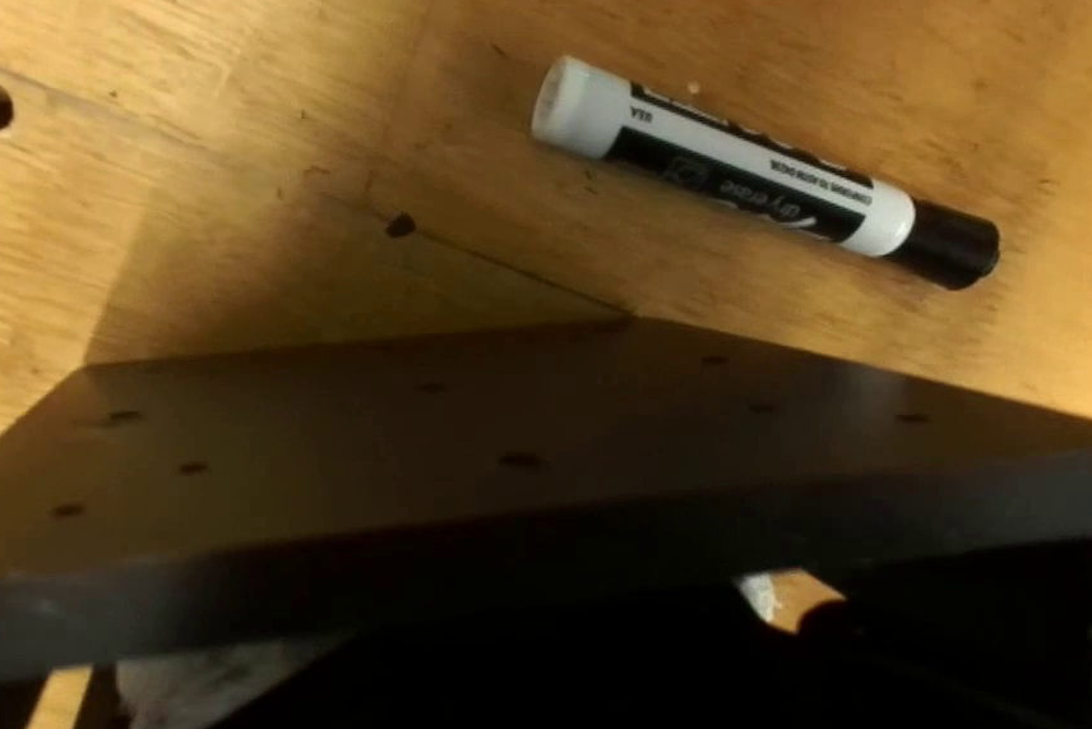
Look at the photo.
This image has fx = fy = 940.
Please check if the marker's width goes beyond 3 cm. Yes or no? No
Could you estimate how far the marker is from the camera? 20.0 cm
